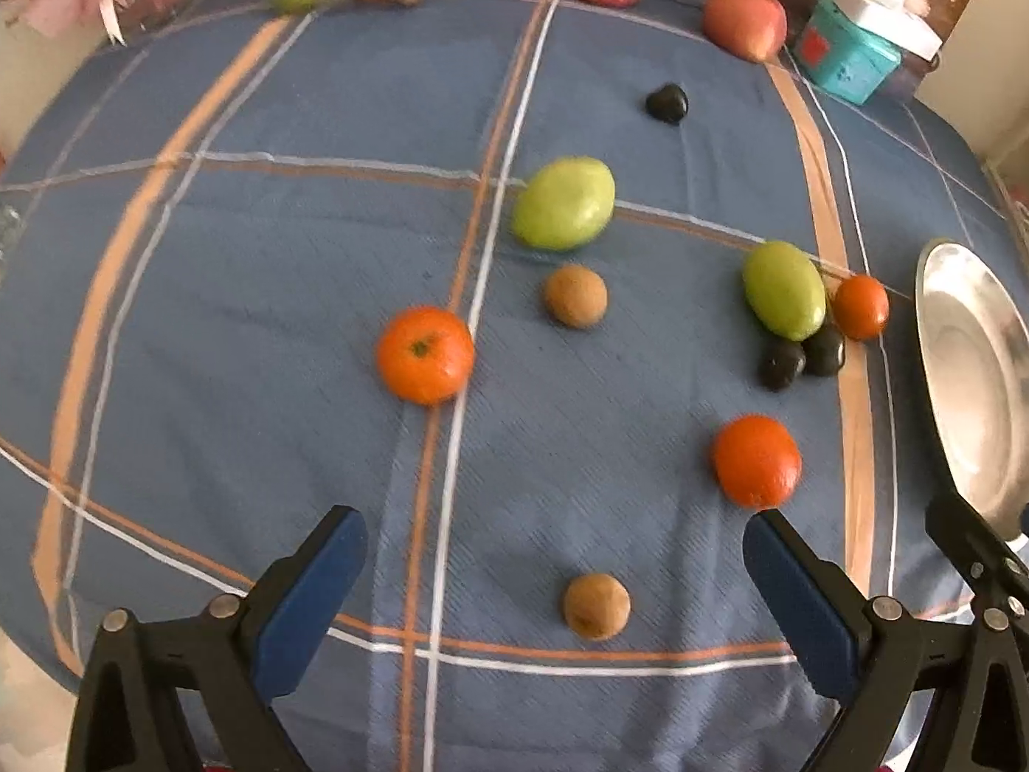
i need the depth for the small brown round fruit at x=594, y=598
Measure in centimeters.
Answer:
15.1 cm
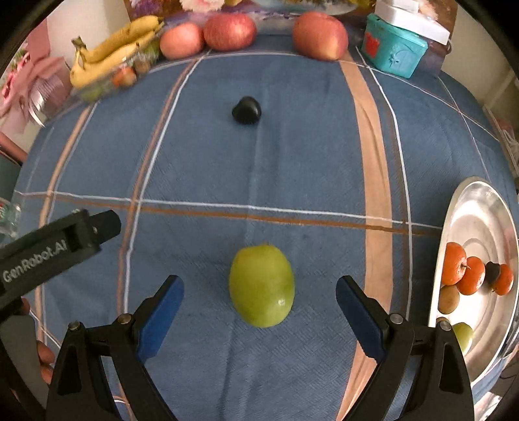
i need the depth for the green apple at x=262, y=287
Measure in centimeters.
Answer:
10.2 cm
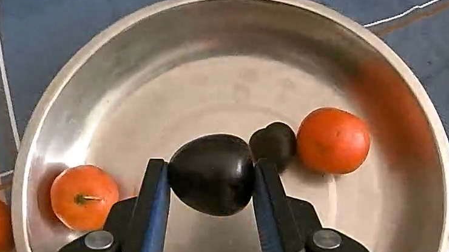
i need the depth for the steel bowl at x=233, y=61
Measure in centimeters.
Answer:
23.0 cm
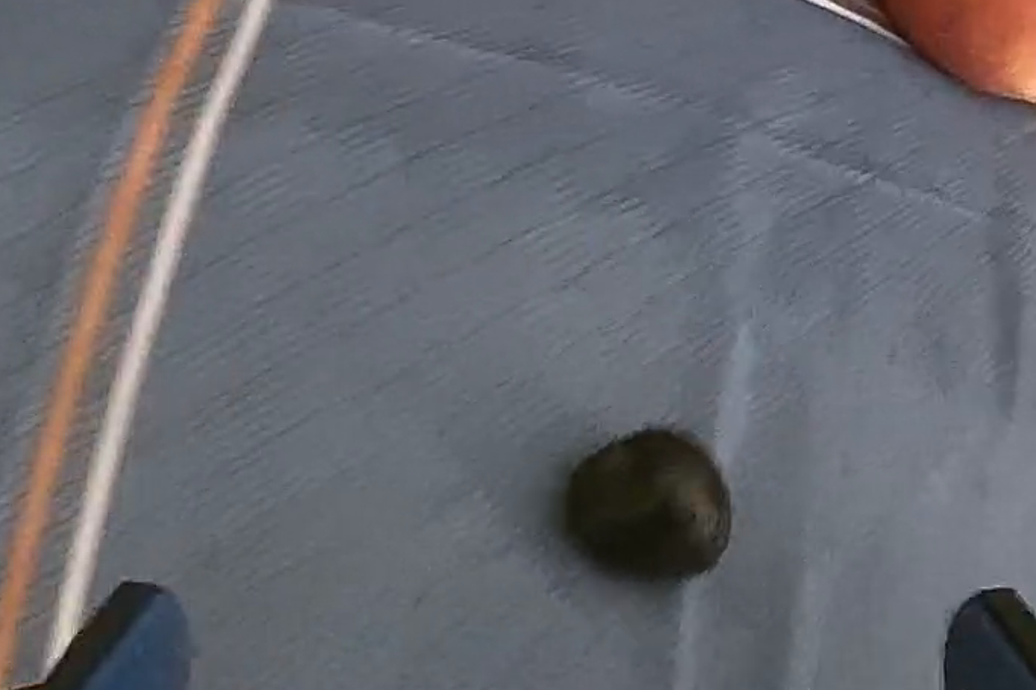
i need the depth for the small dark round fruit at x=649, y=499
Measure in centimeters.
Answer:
14.1 cm
